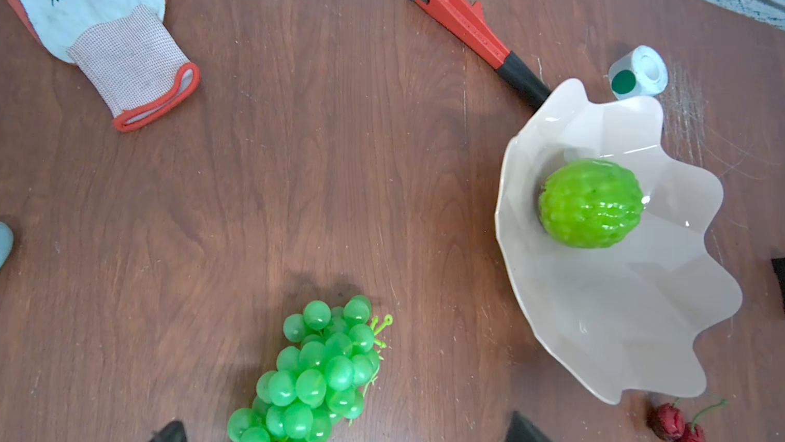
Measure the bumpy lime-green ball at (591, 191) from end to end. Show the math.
Real span ≈ 7.0 cm
Edge pixels: (591, 159), (591, 247)
Span in the image = 247 - 159 = 88 px
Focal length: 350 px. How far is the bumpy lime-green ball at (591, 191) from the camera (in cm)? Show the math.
Distance from the camera = focal length × real span / span in the image = 350 × 7.0 / 88 = 27.8 cm
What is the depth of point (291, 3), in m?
0.310
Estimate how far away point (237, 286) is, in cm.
25.7
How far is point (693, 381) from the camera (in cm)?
27.8
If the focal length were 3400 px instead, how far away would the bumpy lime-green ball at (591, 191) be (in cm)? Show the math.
Distance from the camera = focal length × real span / span in the image = 3400 × 7.0 / 88 = 270.5 cm
